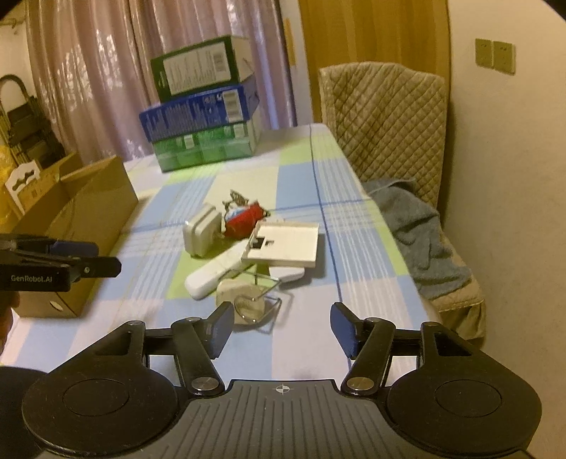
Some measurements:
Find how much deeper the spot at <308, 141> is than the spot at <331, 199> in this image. Behind the spot at <331, 199>, at a greater camera distance, sits the spot at <308, 141>, by 0.222 metres.
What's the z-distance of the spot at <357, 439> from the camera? The camera is separated from the spot at <357, 439> by 0.039 metres.
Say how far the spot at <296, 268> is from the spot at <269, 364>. The distance separating the spot at <296, 268> and the spot at <269, 364> is roughly 0.115 metres.
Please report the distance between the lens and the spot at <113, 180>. The spot at <113, 180> sits 0.455 metres from the camera.
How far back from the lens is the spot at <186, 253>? The estimated depth of the spot at <186, 253> from the camera is 0.393 metres.
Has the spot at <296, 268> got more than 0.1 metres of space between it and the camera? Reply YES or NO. YES
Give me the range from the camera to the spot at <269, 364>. The distance between the lens and the spot at <269, 364> is 0.240 metres.
